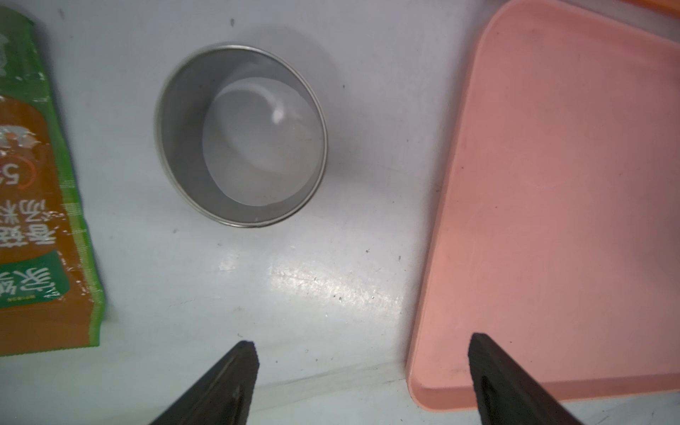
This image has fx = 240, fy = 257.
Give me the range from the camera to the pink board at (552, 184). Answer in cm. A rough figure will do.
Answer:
17
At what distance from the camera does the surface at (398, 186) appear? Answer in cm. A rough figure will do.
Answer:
15
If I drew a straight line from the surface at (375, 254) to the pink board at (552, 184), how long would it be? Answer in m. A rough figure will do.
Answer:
0.14
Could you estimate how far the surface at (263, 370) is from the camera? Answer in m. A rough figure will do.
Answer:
0.17
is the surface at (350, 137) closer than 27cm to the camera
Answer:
Yes.
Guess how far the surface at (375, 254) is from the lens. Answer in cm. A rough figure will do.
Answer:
16
